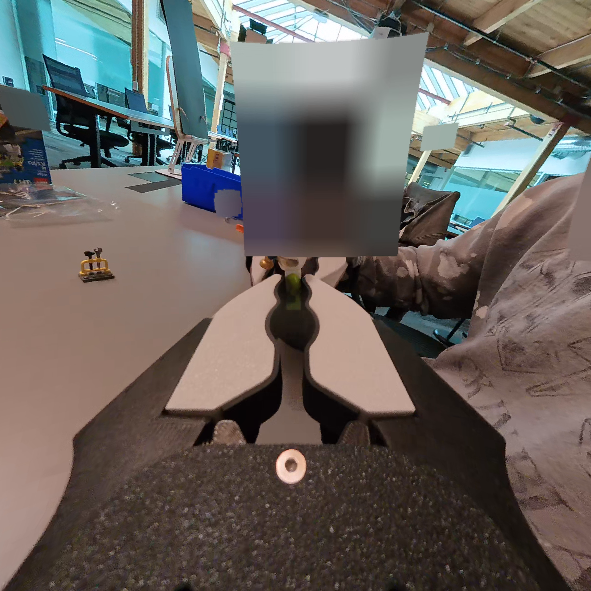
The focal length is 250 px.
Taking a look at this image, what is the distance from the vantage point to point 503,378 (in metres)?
0.221

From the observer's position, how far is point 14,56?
3.918 metres

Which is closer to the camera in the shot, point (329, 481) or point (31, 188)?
point (329, 481)

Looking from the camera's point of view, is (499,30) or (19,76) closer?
(499,30)

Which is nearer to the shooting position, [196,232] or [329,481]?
[329,481]

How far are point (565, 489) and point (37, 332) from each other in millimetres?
404

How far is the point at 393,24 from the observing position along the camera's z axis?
11.438 feet

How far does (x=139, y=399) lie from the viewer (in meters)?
0.065

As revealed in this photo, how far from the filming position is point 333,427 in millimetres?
72

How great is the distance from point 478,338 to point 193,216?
2.096 feet

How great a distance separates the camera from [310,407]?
75 mm

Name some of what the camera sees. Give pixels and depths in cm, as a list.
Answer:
- lego box (22,160): 41.8 cm
- plastic bag (48,204): 40.2 cm
- small yellow lego assembly (95,271): 31.1 cm

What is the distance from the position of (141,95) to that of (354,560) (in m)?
5.380

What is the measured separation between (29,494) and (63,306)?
0.591 feet

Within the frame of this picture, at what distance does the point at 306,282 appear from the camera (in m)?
0.119

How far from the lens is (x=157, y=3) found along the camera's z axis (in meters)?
4.837

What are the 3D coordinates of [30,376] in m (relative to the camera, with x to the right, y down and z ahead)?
(-0.202, 0.062, 0.190)

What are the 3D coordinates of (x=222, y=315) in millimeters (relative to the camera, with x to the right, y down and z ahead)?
(-28, 8, 95)
